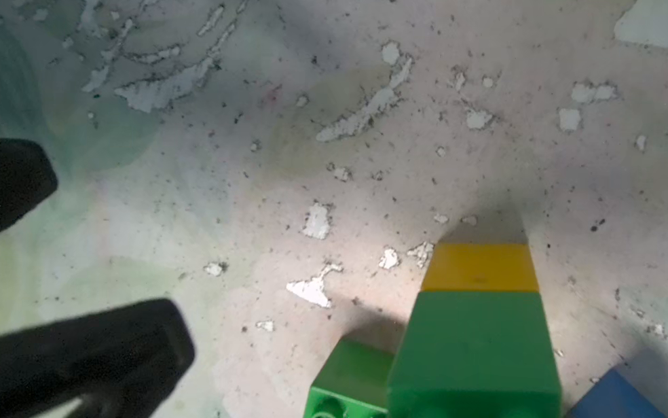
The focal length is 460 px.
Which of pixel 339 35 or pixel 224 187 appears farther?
pixel 224 187

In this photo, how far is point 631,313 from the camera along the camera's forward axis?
138mm

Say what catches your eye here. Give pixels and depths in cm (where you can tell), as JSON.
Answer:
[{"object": "green brick", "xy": [471, 355], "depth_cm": 8.6}, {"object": "yellow brick", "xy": [480, 266]}]

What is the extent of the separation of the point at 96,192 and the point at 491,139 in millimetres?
141

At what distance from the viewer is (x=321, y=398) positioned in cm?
14.8

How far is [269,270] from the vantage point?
0.18 m

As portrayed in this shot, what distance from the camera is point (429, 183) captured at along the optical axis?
15.3 cm

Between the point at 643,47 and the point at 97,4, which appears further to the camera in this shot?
the point at 97,4

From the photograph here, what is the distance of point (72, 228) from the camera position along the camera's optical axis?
19.9 cm

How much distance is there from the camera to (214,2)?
0.17 m

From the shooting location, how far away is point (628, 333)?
140mm

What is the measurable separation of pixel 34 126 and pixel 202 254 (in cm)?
7.1

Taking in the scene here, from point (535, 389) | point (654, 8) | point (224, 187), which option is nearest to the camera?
point (535, 389)

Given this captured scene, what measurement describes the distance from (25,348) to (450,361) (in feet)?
0.20

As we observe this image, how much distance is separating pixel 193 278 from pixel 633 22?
172 millimetres

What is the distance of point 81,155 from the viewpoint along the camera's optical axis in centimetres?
19.1

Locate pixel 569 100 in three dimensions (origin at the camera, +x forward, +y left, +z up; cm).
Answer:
(13.3, -7.5, 3.2)

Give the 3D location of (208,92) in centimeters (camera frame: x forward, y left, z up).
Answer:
(17.2, 4.0, 3.7)
